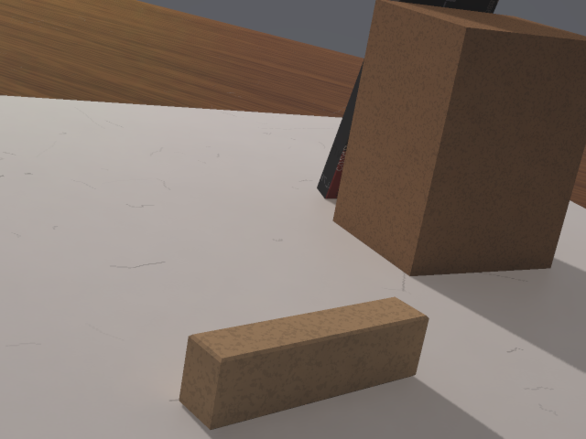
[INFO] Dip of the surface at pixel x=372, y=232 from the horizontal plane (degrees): 90 degrees
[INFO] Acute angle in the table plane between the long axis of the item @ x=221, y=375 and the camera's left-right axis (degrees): 38 degrees
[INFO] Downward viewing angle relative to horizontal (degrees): 19 degrees
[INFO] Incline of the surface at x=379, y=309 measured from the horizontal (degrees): 0 degrees
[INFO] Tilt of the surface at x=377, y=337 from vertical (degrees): 0 degrees
